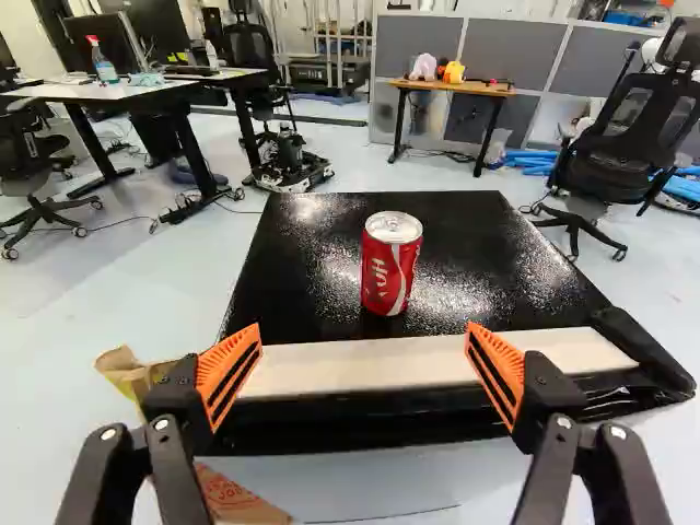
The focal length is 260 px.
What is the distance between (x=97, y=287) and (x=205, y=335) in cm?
78.3

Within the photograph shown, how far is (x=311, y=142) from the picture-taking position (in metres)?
3.171

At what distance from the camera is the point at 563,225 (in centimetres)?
193.2

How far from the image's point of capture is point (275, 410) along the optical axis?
0.752 ft

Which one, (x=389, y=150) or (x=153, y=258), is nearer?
(x=153, y=258)

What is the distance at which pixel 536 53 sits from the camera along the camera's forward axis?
2273 mm

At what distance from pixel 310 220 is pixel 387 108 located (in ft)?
10.084

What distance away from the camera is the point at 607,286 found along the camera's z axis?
58.40 inches

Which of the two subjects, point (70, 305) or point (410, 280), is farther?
point (70, 305)

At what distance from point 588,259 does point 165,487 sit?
2.195m

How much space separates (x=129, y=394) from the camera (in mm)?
830

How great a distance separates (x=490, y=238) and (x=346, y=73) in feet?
18.145

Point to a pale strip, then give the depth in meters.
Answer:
(383, 366), 0.254 meters

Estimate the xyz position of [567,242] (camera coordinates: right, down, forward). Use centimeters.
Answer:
(141.0, -21.9, 177.7)

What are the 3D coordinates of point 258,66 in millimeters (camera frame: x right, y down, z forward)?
(-837, -1699, 2104)

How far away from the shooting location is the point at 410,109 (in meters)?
2.782

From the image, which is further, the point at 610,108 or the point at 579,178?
the point at 579,178

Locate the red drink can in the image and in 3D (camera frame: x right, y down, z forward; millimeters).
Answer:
(391, 265), at (28, -8, 246)

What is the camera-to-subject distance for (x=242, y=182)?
2301 mm
